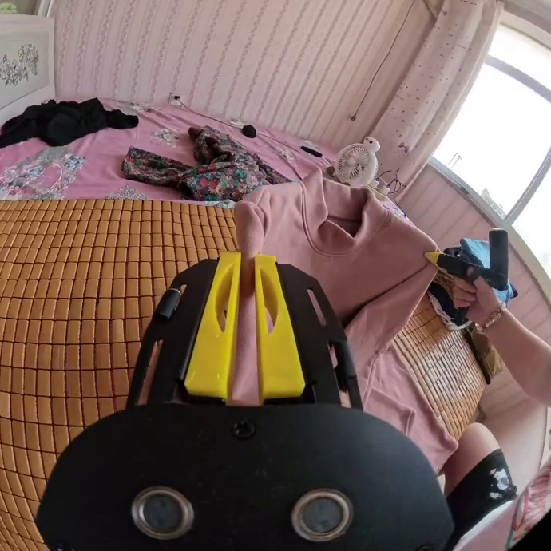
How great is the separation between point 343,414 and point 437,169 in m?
2.225

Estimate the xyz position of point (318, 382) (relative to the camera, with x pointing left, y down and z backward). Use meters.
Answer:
(-0.014, 0.034, -0.067)

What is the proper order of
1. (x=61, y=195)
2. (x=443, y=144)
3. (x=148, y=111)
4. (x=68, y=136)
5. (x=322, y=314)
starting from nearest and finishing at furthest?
(x=322, y=314) < (x=61, y=195) < (x=68, y=136) < (x=148, y=111) < (x=443, y=144)

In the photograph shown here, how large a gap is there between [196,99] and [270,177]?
3.318 feet

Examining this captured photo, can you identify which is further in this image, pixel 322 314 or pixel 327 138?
pixel 327 138

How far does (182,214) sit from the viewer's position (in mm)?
526

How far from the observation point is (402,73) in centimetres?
140.1

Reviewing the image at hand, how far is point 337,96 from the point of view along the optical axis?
4.878ft

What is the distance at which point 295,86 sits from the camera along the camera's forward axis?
1.333 meters

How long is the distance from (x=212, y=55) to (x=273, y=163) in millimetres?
952

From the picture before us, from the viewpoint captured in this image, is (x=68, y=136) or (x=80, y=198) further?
(x=68, y=136)

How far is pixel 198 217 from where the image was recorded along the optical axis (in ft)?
1.790

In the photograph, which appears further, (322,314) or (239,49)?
(239,49)

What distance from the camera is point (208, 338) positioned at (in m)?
0.076

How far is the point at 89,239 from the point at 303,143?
5.268 feet

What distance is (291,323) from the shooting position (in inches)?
3.35

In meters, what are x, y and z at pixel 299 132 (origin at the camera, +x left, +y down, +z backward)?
(-0.235, -1.220, -1.680)

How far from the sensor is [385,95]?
1.571m

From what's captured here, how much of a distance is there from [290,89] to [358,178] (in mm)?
978

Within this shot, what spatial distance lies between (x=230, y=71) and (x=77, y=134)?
112.7 cm

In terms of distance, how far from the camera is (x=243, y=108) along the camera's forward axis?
1359mm

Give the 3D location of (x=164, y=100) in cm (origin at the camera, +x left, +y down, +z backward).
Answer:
(73.4, -117.1, -108.9)

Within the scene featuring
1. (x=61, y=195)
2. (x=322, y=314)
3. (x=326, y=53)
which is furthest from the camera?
(x=326, y=53)
